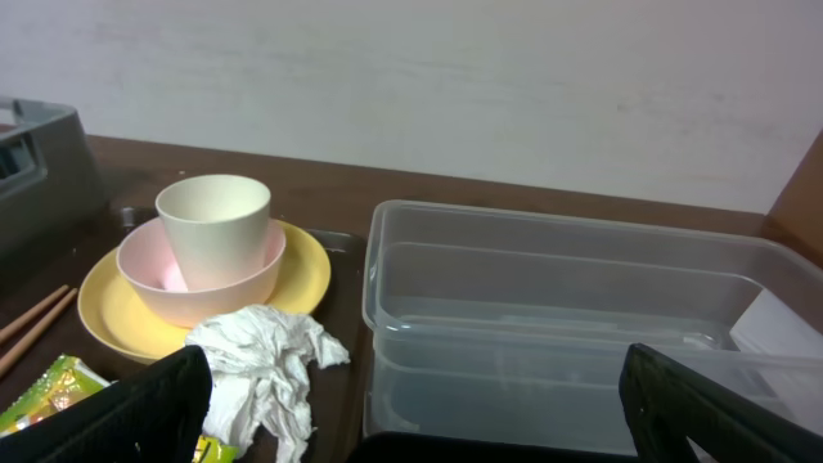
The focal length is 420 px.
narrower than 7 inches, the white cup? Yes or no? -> yes
